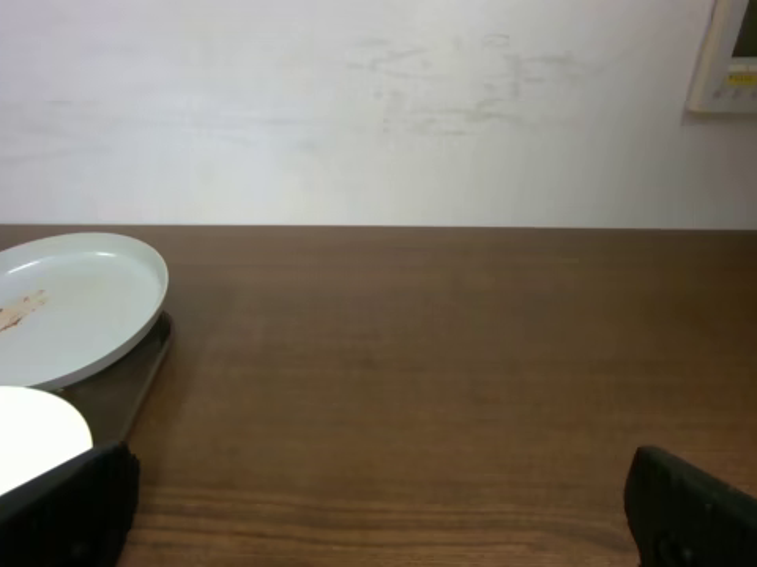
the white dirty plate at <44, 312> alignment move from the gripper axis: Left: 0.279 m, down: 0.127 m.
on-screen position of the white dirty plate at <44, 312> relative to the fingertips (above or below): Above.
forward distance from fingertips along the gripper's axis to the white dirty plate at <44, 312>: 0.299 m.
